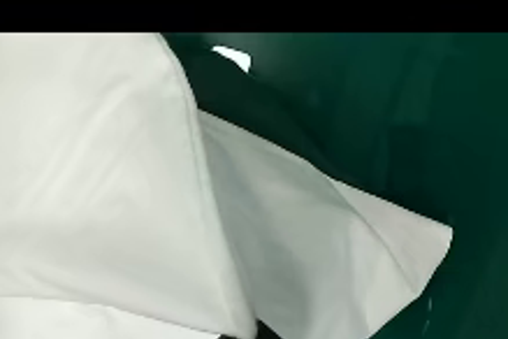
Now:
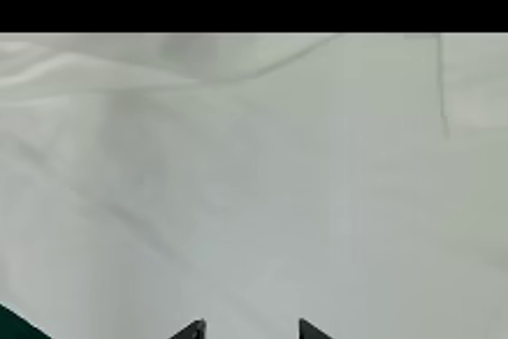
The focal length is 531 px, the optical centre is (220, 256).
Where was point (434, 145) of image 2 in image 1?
out of view
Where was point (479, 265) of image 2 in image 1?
out of view
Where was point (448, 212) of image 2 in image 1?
out of view
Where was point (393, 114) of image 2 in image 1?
out of view
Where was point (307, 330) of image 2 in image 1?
on the gripper
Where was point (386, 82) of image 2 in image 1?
out of view
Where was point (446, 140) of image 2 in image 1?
out of view
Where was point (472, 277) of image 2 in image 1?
out of view
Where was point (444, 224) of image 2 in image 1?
out of view
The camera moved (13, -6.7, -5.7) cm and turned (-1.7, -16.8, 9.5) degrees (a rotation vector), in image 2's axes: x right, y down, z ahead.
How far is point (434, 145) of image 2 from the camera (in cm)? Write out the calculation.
Match in image 1: out of view, so can't triangulate
Estimated depth ~ 28.2 cm
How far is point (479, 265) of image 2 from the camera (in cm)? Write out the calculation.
Match in image 1: out of view, so can't triangulate
Estimated depth ~ 28.6 cm
